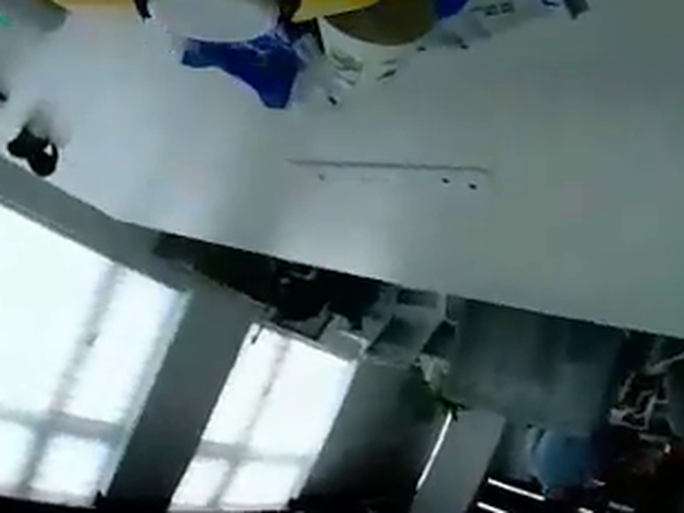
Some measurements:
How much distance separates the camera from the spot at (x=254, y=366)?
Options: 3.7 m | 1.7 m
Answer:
3.7 m
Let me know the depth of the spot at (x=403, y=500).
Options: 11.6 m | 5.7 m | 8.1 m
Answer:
5.7 m
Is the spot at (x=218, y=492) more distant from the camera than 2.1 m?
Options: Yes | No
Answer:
Yes
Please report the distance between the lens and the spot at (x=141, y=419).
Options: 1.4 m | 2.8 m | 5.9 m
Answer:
2.8 m
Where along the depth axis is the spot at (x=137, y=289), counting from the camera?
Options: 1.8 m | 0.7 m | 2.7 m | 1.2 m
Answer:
2.7 m
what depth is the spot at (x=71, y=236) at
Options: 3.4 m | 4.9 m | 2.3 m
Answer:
2.3 m
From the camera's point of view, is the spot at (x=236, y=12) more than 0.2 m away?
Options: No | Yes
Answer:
No
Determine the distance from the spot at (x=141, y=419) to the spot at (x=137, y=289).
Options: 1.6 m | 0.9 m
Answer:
0.9 m
